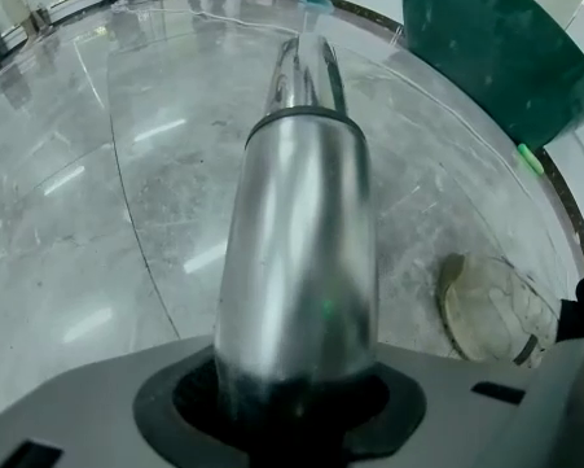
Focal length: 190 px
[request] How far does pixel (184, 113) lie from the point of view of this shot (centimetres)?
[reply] Estimated at 20.8 cm.
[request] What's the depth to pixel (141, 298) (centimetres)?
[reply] About 12.3 cm from the camera.
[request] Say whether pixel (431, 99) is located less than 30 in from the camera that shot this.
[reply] Yes
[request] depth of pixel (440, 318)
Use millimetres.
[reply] Looks like 169 mm.
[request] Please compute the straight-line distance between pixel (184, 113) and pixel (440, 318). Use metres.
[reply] They're about 0.382 m apart.
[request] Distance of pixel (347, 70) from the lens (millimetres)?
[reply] Maybe 362 mm.
